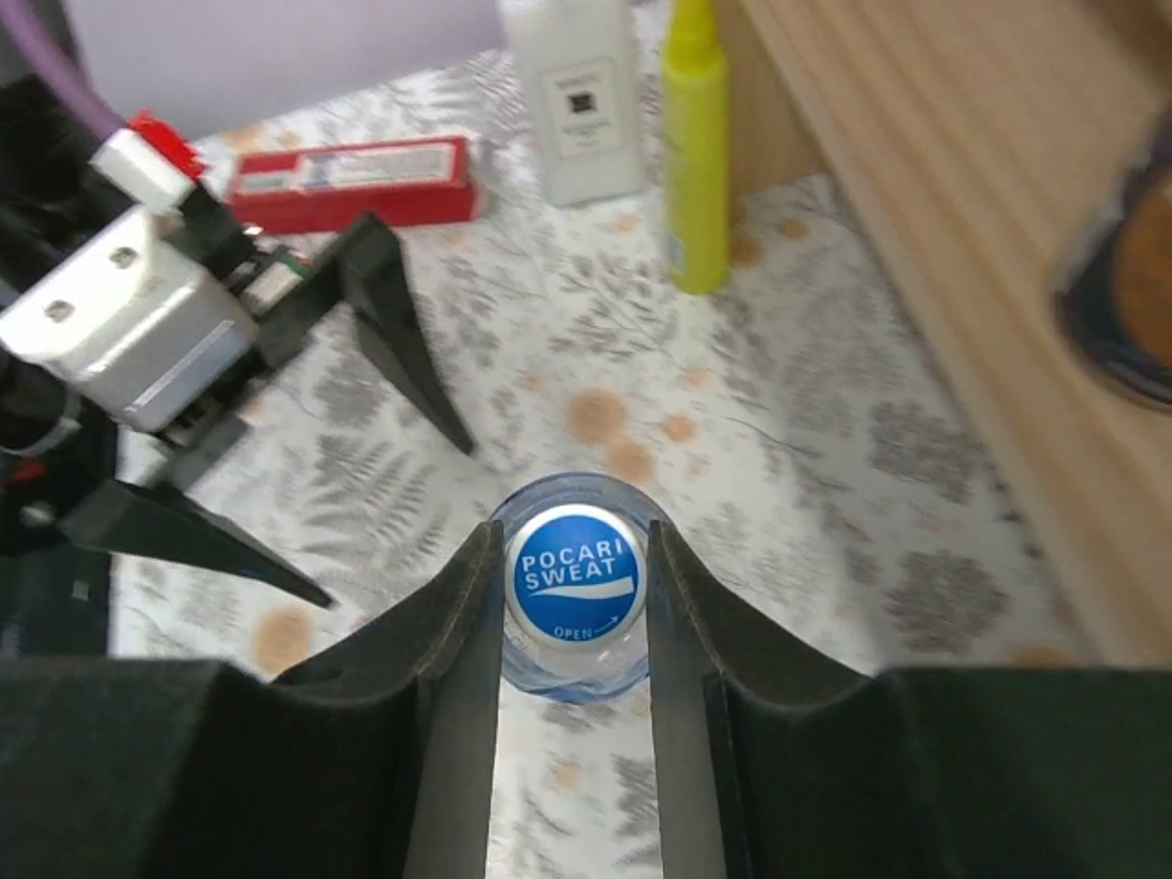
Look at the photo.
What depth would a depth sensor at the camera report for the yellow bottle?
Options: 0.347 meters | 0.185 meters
0.347 meters
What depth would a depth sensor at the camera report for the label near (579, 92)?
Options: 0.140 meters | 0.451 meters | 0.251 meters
0.451 meters
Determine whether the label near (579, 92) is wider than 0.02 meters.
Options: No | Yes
Yes
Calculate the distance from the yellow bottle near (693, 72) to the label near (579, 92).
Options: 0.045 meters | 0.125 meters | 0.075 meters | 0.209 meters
0.125 meters
